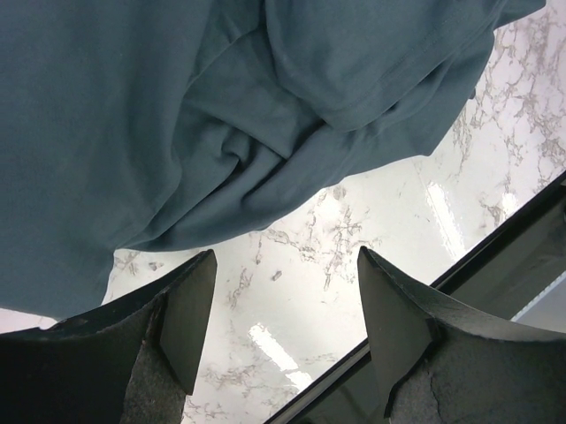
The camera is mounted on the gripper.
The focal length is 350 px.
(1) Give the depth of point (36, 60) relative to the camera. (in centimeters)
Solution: 17.5
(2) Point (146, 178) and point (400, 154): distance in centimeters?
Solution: 20.2
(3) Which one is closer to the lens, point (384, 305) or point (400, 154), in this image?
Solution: point (384, 305)
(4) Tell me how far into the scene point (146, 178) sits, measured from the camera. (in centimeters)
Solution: 22.0
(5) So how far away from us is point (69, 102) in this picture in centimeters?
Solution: 19.3
